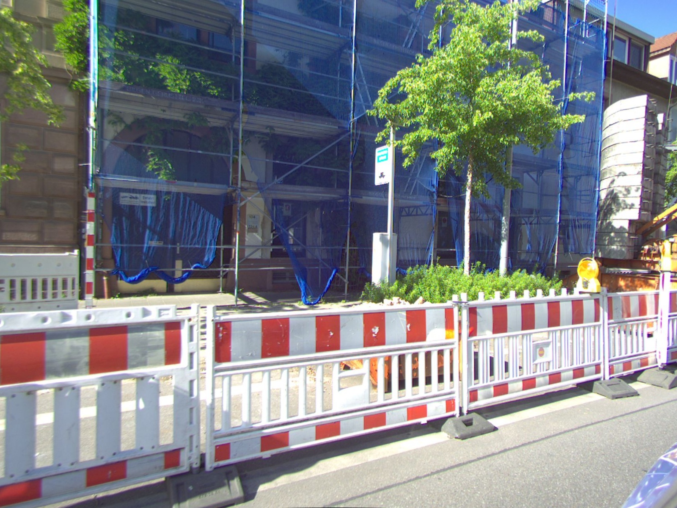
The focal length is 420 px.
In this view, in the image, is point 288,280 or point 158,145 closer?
point 158,145

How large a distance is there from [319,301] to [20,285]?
5335mm

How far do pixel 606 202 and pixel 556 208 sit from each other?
1988mm

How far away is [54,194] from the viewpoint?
8233mm

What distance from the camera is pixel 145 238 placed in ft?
24.9

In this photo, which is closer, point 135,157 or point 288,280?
point 135,157

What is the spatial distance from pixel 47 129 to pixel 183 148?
8.47ft

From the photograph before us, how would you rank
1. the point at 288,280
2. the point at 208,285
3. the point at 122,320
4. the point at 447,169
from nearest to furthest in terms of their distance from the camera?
the point at 122,320, the point at 208,285, the point at 288,280, the point at 447,169

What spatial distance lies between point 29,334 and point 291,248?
4648 mm

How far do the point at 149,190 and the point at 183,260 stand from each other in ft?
5.52

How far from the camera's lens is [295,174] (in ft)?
34.1

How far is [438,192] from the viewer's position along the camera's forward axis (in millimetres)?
12859

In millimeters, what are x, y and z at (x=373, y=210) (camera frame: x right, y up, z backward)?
(973, 1169, -11654)

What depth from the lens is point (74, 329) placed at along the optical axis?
6.27 m

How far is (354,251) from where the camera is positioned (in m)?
11.1

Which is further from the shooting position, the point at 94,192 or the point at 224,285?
the point at 224,285

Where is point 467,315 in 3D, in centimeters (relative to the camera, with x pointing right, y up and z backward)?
(238, -108, -776)

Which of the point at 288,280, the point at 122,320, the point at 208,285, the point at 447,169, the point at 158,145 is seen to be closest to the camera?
the point at 122,320

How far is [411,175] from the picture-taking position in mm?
12493

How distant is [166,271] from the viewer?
7.85 metres

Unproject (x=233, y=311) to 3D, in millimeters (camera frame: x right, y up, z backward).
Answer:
(-1988, -1055, -7982)

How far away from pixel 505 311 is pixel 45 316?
26.3 ft

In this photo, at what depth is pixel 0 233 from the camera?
7.86 metres
